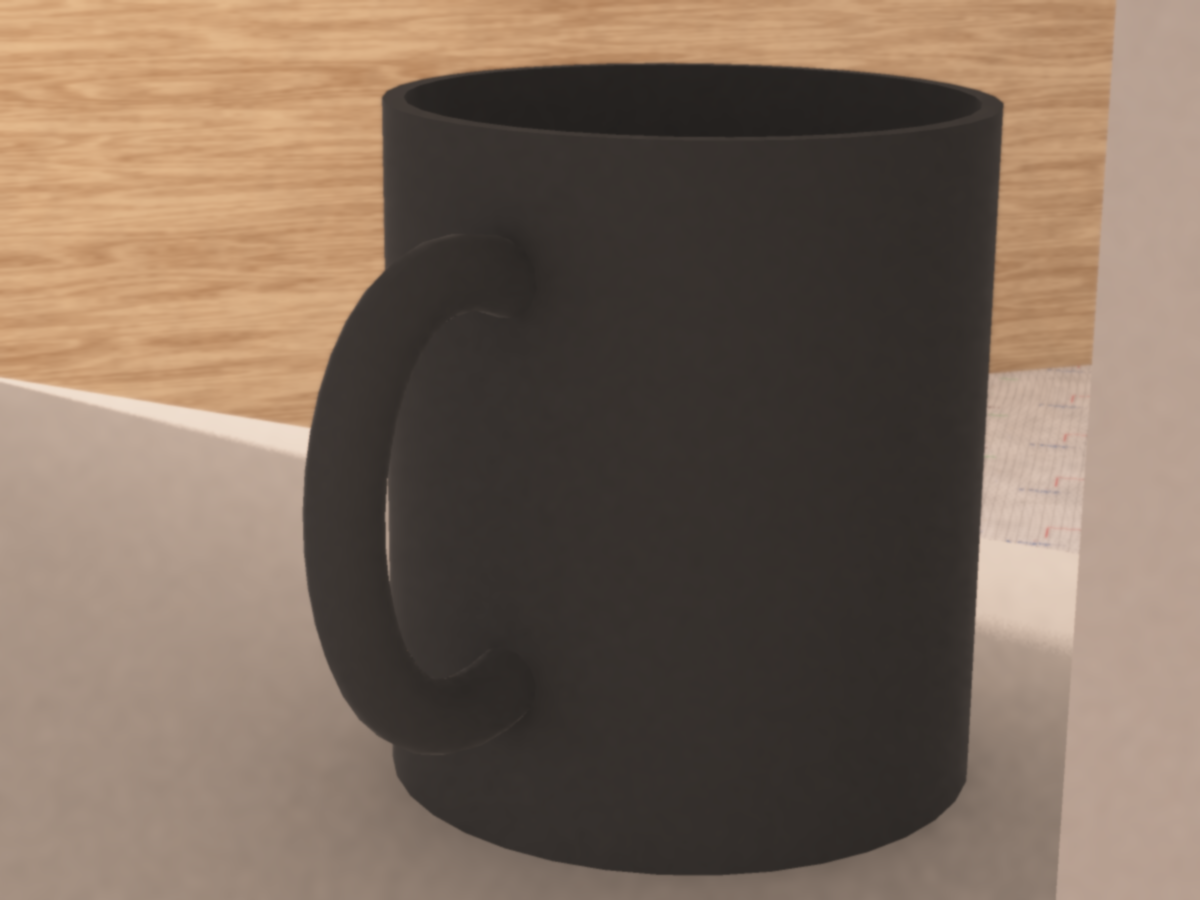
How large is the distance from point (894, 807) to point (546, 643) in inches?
2.17

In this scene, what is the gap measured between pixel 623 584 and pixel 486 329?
0.124ft

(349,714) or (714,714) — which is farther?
(349,714)

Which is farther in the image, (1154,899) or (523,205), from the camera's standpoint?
(523,205)

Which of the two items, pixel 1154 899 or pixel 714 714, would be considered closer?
pixel 1154 899

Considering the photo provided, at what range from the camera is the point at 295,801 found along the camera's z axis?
0.337 meters

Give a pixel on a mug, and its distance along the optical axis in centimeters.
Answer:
(666, 459), 29.9 centimeters

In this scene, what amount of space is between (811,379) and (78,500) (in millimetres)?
225

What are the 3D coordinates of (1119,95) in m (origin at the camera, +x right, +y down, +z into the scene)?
(0.035, -0.024, 0.156)

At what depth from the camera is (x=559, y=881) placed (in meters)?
0.313

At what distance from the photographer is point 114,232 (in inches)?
158.25

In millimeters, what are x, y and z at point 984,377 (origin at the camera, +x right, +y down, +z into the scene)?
(54, -10, 326)

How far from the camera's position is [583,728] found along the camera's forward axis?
312 millimetres

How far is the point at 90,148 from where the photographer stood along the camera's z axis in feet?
13.020

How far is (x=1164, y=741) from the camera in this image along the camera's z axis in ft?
0.542

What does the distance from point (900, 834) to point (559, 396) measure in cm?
8.1

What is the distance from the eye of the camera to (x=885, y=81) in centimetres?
35.6

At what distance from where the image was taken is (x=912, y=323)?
30.5 cm
